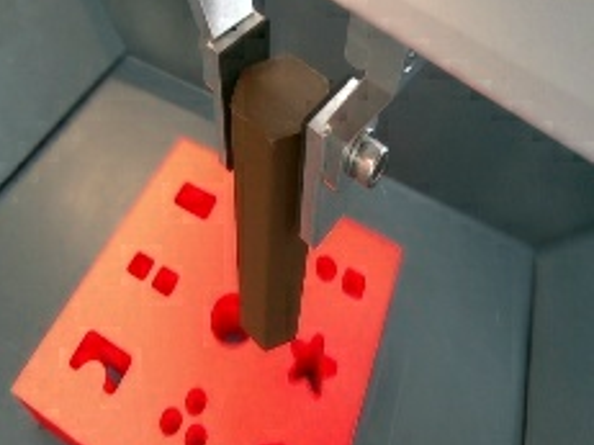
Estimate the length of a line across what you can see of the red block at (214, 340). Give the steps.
Actual span: about 22.7 cm
Edge pixels: (97, 263), (354, 434)
Span in pixels = sqrt((354 - 97)^2 + (434 - 263)^2) = 309 px
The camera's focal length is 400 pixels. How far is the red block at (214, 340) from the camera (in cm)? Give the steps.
Distance from the camera = focal length * actual span / span in pixels = 400 * 22.7 / 309 = 29.4 cm
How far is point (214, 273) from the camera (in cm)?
33.5
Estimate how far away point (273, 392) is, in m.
0.293
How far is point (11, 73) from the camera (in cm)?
44.4
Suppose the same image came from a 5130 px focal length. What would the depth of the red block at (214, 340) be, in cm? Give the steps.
Distance from the camera = focal length * actual span / span in pixels = 5130 * 22.7 / 309 = 376.9 cm
